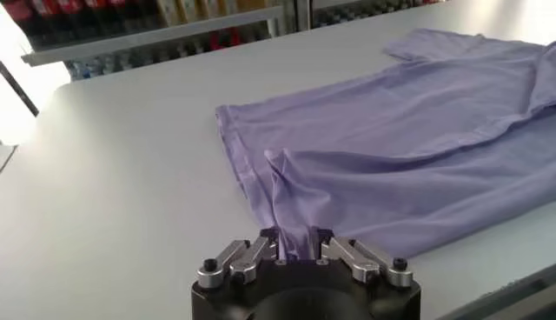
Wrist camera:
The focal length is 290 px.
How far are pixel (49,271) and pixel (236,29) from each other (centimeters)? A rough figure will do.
116

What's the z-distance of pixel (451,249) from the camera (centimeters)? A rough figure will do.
24

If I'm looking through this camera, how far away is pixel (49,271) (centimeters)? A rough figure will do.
26

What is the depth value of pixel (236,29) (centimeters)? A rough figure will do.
120

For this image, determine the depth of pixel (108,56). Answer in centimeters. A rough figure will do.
113

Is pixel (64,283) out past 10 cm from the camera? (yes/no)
yes

